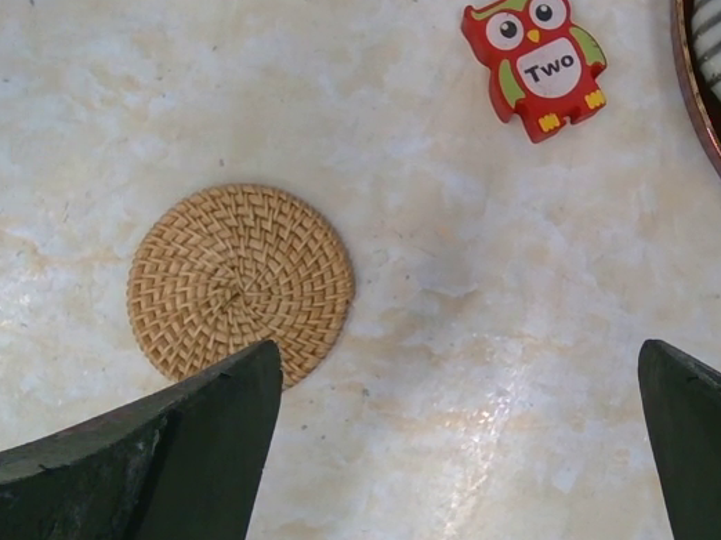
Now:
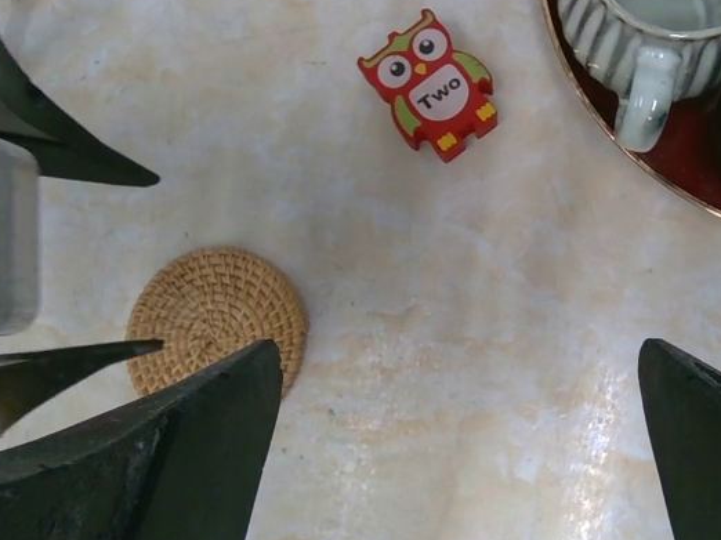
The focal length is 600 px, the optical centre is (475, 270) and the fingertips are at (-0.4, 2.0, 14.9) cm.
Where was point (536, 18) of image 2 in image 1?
[653, 10]
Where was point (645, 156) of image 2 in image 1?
out of view
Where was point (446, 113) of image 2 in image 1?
[553, 91]
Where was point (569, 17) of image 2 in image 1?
[719, 23]
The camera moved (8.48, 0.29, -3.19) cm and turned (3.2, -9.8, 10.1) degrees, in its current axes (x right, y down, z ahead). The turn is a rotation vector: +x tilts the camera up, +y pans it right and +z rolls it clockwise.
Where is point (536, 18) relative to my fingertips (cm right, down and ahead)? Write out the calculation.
Match in image 1: (653, 10)
Lens distortion: small
Without the rotation = (653, 10) rotated by (-3.2, 9.8, -10.1) degrees = (716, -3)
Shift in x = 716 - 536 = 180 px
Pixels from centre = 716 - 475 = 241 px
Depth = (focal length × move right - pixels from centre × move ahead) / shift = (600 × 8.48 - 241 × (-3.19)) / 180 = (5088 - (-768.79)) / 180 = 5856.79 / 180 = 32.5 cm
Right of the camera = (x - centre x) × depth / focal length = (536 - 475) × 32.5 / 600 = 3.3 cm
Down from the camera = (y - centre y) × depth / focal length = (18 - 270) × 32.5 / 600 = -13.7 cm
Offset = (right, down, depth) - fingertips = (3.3, -13.7, 32.5) - (-0.4, 2.0, 14.9) = (3.7, -15.7, 17.6) cm
Between the fingers? no
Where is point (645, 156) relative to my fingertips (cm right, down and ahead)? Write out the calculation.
Match in image 1: out of view, so can't triangulate
Depth ≈ 29.1 cm
Right of the camera = (x - centre x) × depth / focal length = (645 - 475) × 29.1 / 600 = 8.2 cm
Down from the camera = (y - centre y) × depth / focal length = (156 - 270) × 29.1 / 600 = -5.5 cm
Offset = (right, down, depth) - fingertips = (8.2, -5.5, 29.1) - (-0.4, 2.0, 14.9) = (8.6, -7.5, 14.2) cm
Between the fingers? no
